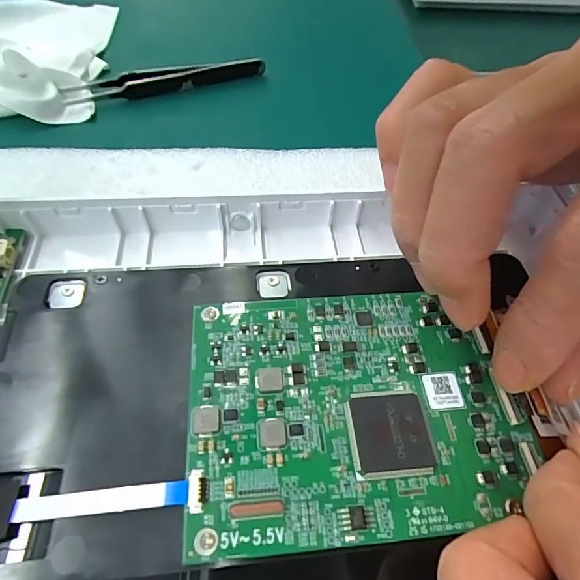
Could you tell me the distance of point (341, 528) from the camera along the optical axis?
9.7cm

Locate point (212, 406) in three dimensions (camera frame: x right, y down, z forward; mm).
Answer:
(-21, 32, 112)

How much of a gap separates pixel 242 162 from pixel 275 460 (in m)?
0.138

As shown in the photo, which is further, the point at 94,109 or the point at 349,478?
the point at 94,109

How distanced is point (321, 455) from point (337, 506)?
0.012 meters

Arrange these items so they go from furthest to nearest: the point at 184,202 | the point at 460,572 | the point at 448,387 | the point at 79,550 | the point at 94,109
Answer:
the point at 94,109
the point at 184,202
the point at 448,387
the point at 79,550
the point at 460,572

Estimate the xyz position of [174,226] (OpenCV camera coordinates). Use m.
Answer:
(-0.045, -0.025, 0.159)

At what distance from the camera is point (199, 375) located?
11.7 centimetres

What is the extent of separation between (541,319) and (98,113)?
0.768 ft

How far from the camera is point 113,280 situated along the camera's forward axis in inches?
5.50

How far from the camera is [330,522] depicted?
3.86 inches

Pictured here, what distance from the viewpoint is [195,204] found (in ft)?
0.501

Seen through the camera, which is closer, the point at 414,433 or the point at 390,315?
the point at 414,433

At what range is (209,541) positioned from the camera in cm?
9.5

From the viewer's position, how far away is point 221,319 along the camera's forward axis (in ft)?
0.422

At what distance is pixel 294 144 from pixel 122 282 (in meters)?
0.528

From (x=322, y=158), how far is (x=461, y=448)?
5.51 inches

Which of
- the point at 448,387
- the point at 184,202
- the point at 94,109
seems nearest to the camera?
the point at 448,387

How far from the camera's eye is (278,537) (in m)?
0.096

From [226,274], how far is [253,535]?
3.20 inches

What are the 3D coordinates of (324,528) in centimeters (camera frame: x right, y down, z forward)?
(0.8, 5.7, 9.7)

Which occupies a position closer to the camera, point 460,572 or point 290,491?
point 460,572

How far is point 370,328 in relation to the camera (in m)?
0.129
